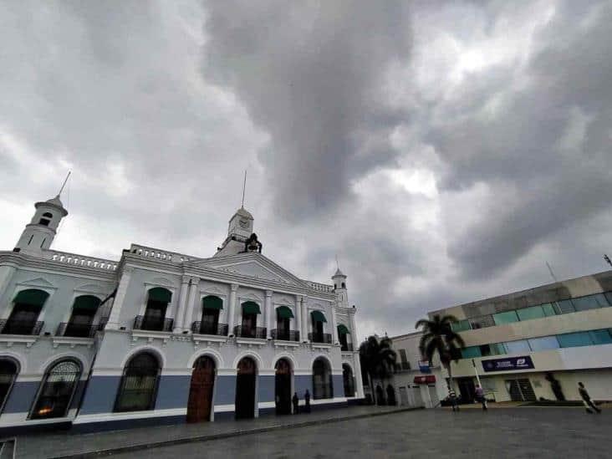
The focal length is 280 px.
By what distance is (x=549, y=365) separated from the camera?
73.7 feet

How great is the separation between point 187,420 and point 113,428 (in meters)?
3.70

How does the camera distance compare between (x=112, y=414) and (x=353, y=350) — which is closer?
(x=112, y=414)

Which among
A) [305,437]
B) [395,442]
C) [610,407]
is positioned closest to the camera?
[395,442]

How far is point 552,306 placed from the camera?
926 inches

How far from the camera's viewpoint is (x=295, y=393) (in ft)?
64.6

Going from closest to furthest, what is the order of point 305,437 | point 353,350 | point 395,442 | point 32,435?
point 395,442
point 305,437
point 32,435
point 353,350

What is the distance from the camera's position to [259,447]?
30.2ft

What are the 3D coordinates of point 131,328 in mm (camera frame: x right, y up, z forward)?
(-9762, -5525, 15875)

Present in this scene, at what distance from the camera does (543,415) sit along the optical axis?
13977 millimetres

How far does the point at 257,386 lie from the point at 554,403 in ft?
65.9

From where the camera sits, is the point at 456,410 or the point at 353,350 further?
the point at 353,350

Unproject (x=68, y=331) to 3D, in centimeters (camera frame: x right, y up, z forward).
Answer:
(-1357, -582, 1617)

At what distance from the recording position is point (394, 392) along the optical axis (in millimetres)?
31891

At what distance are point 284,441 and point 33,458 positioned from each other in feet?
24.7

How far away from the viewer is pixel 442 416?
15617mm

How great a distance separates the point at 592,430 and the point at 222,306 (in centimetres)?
1805

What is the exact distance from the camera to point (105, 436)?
486 inches

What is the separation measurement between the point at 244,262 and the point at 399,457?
54.6 ft

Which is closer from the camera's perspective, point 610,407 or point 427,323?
point 610,407

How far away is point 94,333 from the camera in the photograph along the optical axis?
16703 millimetres

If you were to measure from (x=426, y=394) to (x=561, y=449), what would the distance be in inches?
939

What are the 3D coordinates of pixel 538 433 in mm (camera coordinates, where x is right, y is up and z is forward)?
(7489, -6561, 9117)
